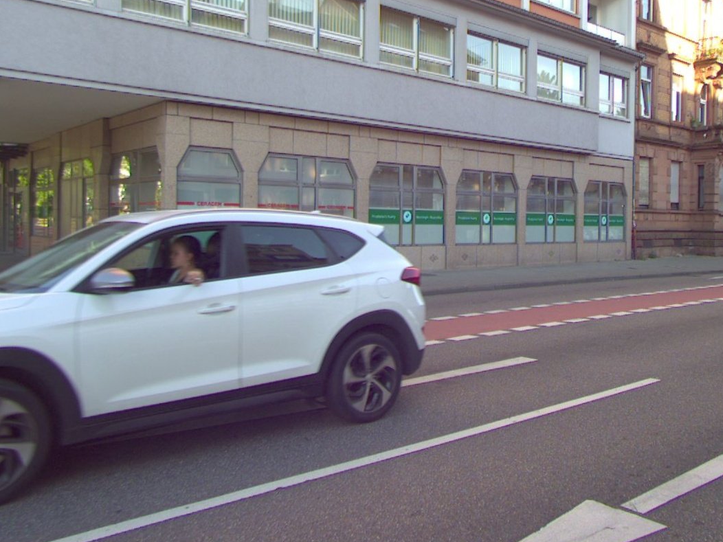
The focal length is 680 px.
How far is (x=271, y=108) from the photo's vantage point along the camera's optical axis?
16496mm

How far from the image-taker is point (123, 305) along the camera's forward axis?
4.38 meters

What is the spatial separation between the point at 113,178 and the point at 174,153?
369 cm

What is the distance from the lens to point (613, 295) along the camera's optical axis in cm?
1509

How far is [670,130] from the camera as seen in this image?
28.5 m

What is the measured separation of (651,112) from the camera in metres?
27.8

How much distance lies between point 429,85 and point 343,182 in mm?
3866

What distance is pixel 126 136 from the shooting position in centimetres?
1716

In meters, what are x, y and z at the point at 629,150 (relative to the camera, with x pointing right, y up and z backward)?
(10.67, 4.60, -26.33)

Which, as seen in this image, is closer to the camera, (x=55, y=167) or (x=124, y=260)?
(x=124, y=260)

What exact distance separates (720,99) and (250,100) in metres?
25.1

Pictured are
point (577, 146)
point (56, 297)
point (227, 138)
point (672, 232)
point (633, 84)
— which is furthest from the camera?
point (672, 232)

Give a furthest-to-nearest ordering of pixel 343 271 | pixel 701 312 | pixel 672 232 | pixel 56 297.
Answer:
pixel 672 232 → pixel 701 312 → pixel 343 271 → pixel 56 297

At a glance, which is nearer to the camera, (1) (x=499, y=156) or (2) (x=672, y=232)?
(1) (x=499, y=156)

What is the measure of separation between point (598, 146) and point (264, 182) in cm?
1375

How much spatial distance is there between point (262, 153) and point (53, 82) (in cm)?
474

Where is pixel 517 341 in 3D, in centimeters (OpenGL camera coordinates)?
(210, -90, -910)

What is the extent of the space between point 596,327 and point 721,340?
185 centimetres

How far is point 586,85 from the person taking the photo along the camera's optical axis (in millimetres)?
24056

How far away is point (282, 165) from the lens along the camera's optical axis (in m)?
17.1

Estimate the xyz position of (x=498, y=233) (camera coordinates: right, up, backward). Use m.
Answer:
(4.51, 1.18, -22.15)

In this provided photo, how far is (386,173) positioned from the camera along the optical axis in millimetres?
19759

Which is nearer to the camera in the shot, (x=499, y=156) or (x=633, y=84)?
(x=499, y=156)
